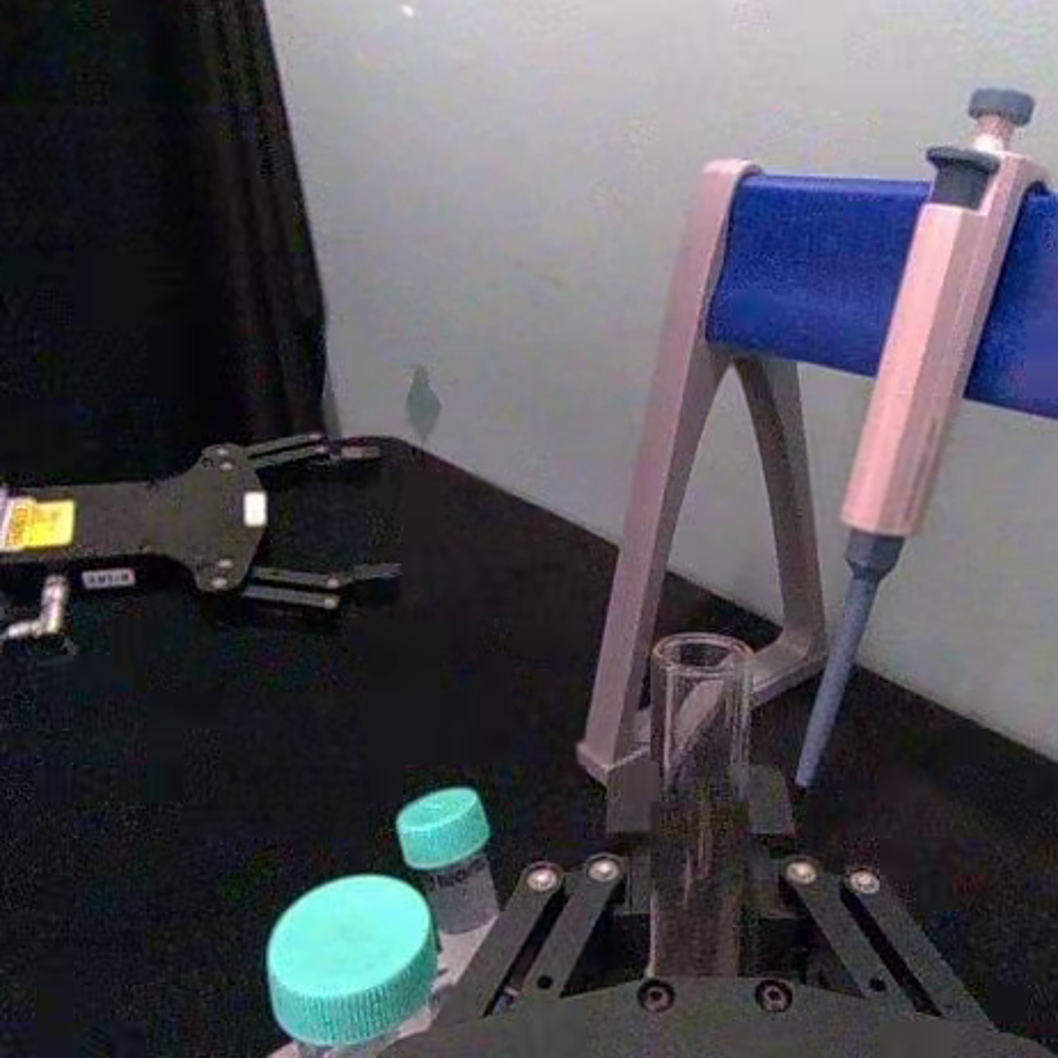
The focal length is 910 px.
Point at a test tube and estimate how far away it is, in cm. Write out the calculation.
Position in the image: (708, 850)
Opposite edges: (655, 804), (744, 805)
Size in the image = sqrt((744 - 655)**2 + (805 - 804)**2) = 89 px
Real size ~ 1.4 cm
Depth = focal length * real size / size in the image = 910 * 1.4 / 89 = 14.3 cm
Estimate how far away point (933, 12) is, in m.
0.390
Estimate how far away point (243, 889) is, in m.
0.370
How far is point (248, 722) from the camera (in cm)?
47.6
